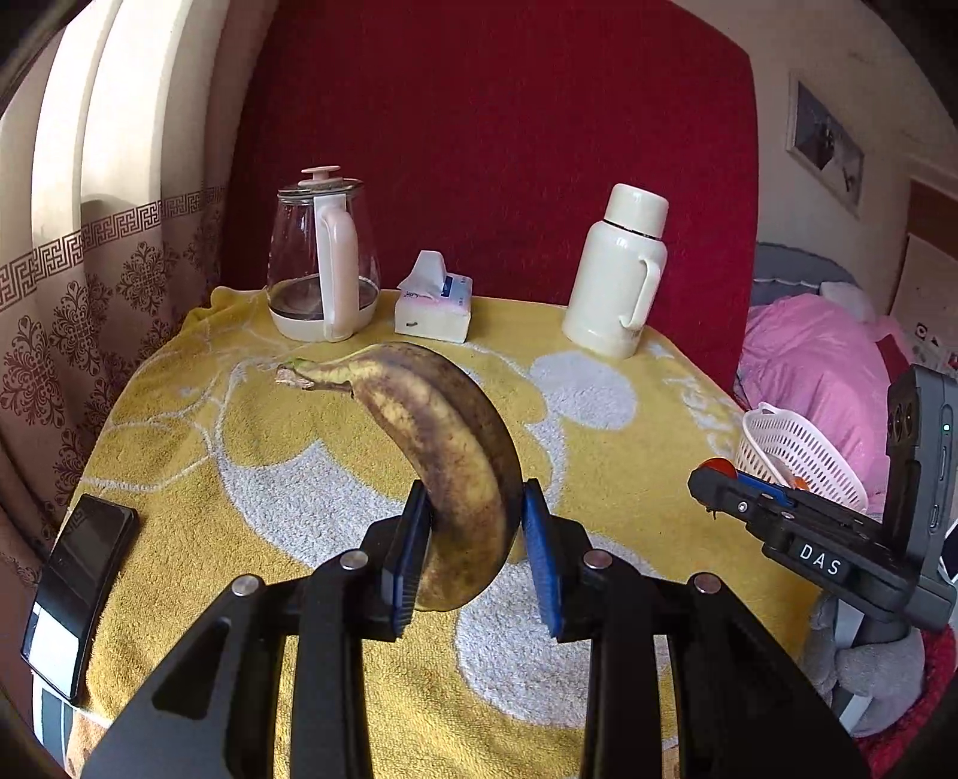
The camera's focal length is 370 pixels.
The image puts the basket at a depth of 12.6 inches.
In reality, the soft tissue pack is 3.5 inches wide.
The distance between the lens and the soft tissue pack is 17.2 inches.
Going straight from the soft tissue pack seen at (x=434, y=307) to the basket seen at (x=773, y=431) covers 17.1 inches.
